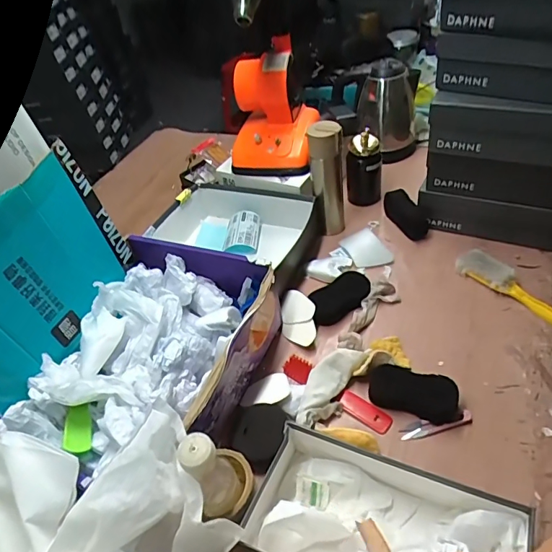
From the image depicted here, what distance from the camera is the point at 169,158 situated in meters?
1.195

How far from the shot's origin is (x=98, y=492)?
461 mm

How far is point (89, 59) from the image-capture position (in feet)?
6.933

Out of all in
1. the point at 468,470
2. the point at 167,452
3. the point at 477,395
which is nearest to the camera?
the point at 167,452

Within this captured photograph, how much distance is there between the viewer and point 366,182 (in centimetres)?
99.4

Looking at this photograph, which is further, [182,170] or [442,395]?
[182,170]

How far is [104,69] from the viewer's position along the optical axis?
2.168m

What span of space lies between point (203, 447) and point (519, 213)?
70.3cm

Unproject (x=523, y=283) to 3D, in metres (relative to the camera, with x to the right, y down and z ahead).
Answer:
(0.433, 0.013, 0.789)

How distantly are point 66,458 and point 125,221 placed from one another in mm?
732

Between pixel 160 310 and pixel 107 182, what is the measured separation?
666 millimetres

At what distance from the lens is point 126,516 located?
1.507 ft

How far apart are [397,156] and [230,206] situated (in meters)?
0.457

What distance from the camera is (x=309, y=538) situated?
55.0cm

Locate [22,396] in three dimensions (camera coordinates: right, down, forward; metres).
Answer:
(-0.374, 0.178, 0.663)

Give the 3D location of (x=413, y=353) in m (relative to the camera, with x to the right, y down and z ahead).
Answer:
(0.222, 0.124, 0.726)

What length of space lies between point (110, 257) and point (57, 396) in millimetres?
266

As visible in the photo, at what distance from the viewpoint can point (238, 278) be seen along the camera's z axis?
0.760 meters

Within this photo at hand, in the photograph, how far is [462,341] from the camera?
0.734 metres

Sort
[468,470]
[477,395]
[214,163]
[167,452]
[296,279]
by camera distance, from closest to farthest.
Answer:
[167,452] → [468,470] → [477,395] → [296,279] → [214,163]

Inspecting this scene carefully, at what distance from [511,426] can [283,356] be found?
36.2cm

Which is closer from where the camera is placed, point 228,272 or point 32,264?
point 32,264

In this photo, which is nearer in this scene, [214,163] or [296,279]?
[296,279]
